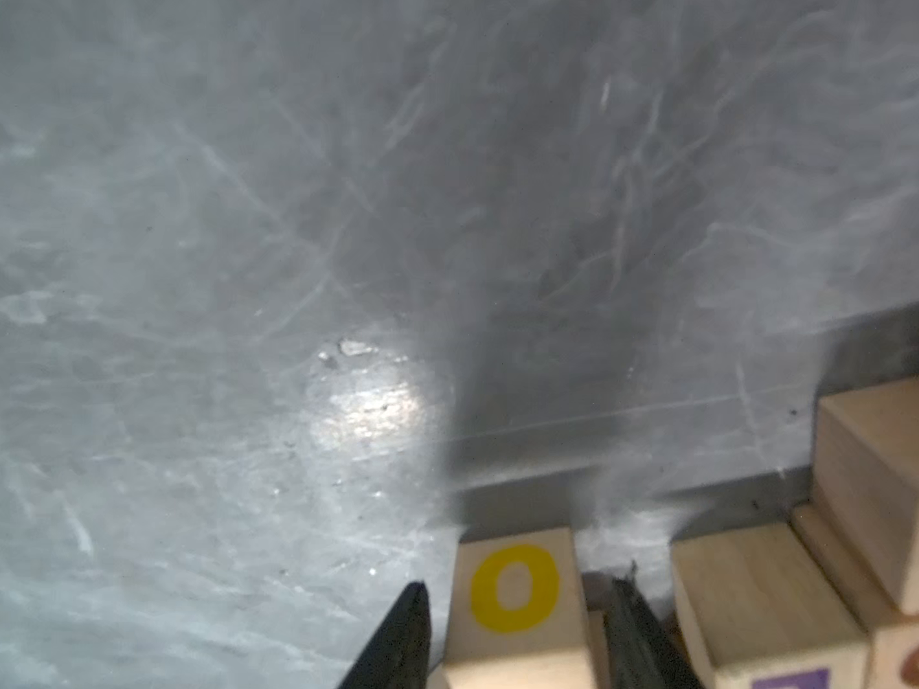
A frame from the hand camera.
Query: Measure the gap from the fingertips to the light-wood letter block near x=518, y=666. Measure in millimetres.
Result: Estimated at 11 mm.
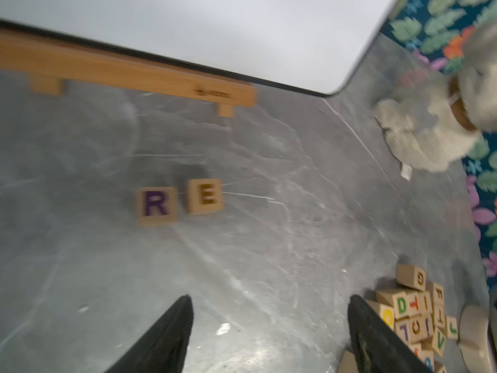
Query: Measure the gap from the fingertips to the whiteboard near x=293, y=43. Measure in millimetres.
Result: Estimated at 217 mm.
